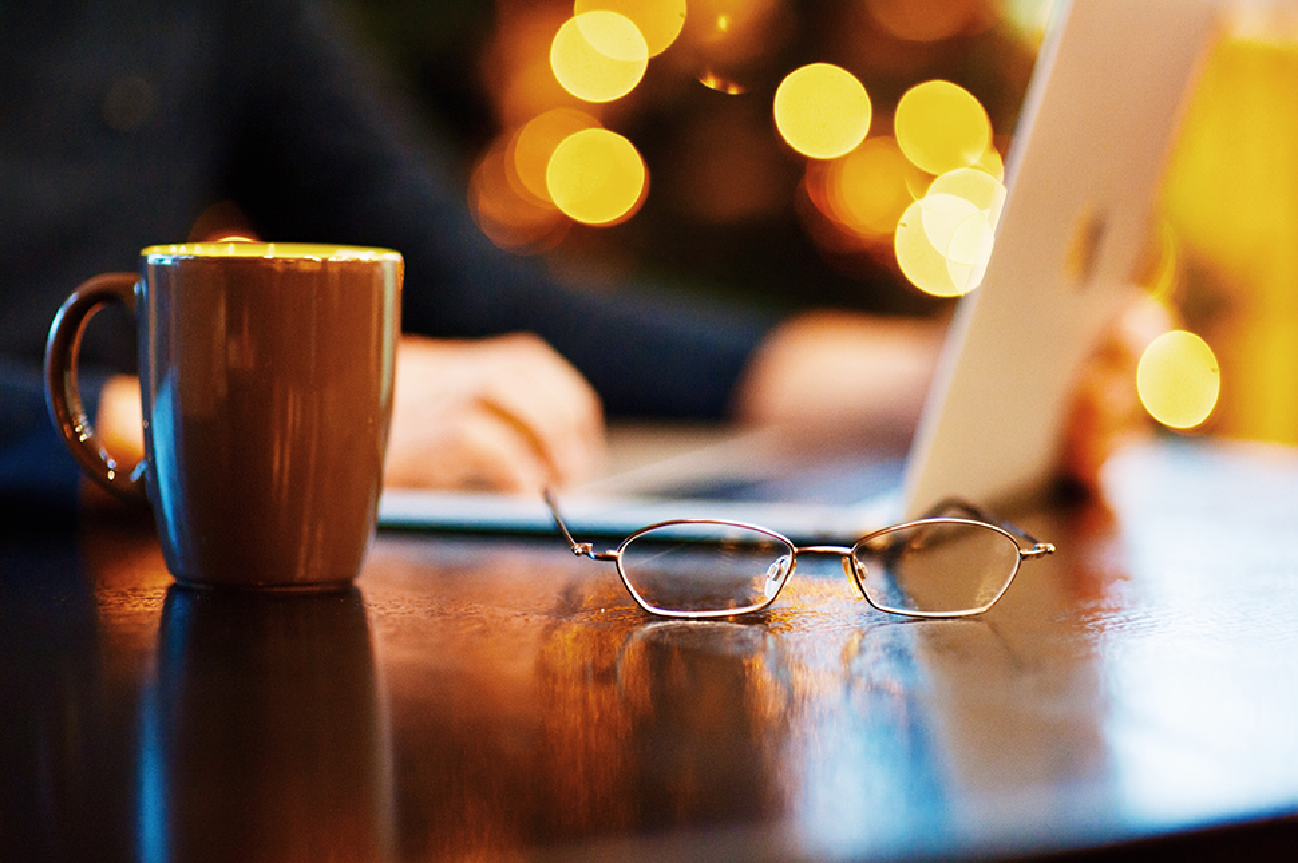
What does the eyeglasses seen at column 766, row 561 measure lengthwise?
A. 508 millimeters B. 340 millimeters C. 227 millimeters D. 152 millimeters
D

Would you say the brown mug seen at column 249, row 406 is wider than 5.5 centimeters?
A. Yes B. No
A

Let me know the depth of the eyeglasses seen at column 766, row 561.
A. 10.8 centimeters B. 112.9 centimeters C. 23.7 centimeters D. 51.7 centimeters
D

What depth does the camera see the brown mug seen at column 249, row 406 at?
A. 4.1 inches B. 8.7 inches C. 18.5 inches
C

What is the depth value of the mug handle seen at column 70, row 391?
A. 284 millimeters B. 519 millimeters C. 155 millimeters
B

